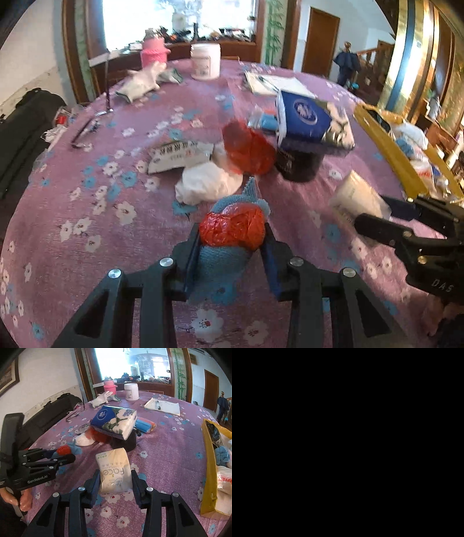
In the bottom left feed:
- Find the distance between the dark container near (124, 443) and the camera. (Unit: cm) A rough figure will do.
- 18 centimetres
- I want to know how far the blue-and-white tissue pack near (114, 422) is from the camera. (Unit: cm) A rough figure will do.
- 14 centimetres
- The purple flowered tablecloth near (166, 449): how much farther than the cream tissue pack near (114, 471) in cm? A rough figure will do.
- 6 centimetres
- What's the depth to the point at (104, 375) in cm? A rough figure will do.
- 122 centimetres
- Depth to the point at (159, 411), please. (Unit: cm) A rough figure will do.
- 32 centimetres
